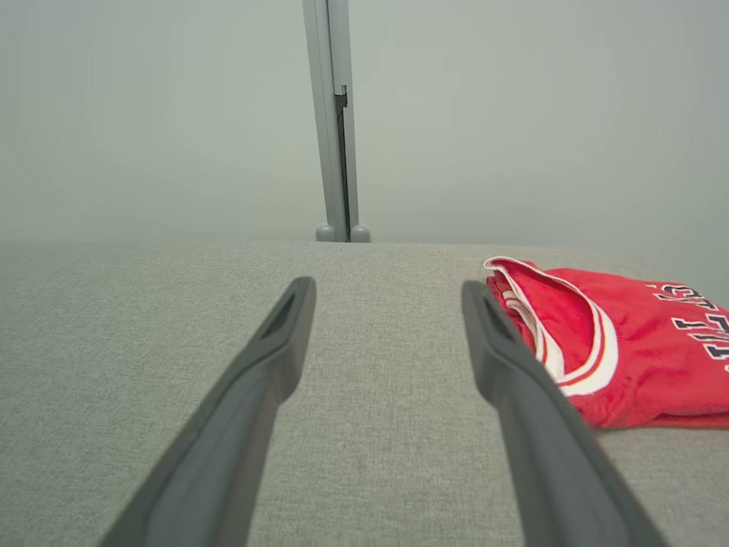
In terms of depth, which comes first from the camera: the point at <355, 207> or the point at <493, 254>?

The point at <493, 254>.

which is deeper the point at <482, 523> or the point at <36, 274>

The point at <36, 274>.

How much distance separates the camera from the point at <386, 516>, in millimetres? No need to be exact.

191mm.

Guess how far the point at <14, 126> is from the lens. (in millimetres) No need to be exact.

719mm.

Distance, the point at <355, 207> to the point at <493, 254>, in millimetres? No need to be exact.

361mm.

